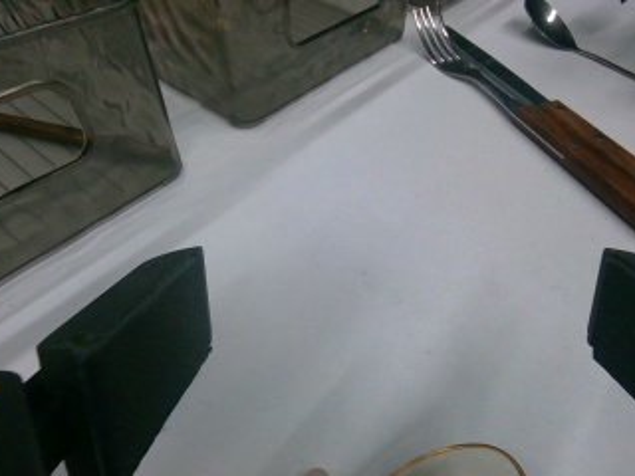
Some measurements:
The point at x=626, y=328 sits 8 cm from the camera.
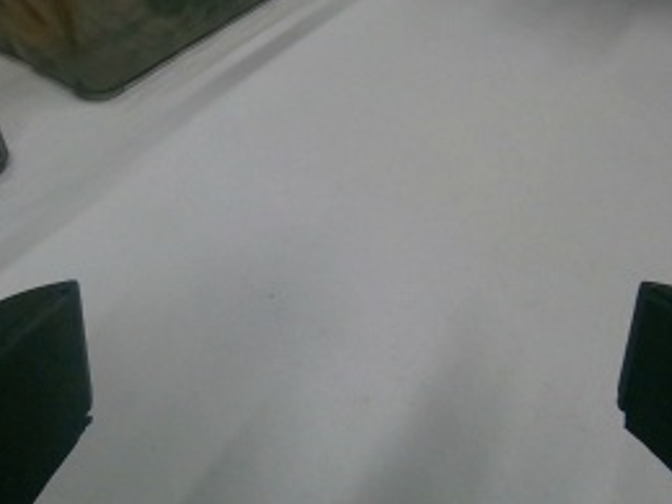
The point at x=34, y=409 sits 7 cm from the camera.
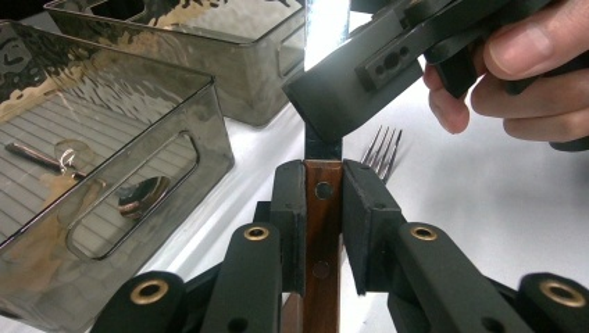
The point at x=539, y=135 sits 15 cm from the camera.
